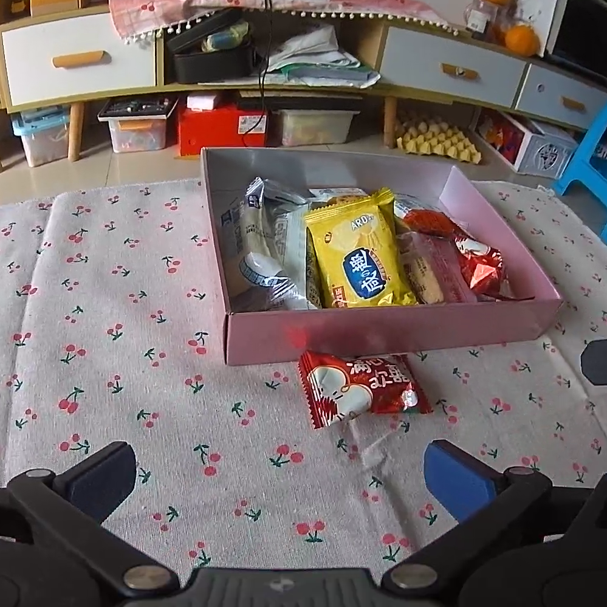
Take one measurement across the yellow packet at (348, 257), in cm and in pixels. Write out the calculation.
True span ≈ 5.1 cm
Edge pixels: (319, 264), (396, 247)
Apparent span = √((396 - 319)² + (264 - 247)²) = 79 px
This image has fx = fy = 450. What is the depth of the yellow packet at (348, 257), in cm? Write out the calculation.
Distance = focal length × true span / apparent span = 450 × 5.1 / 79 = 29.1 cm
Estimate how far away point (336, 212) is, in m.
0.299
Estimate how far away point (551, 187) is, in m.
1.235
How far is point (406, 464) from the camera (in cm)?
24.0
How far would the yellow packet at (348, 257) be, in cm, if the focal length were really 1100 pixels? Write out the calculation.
Distance = focal length × true span / apparent span = 1100 × 5.1 / 79 = 71.0 cm
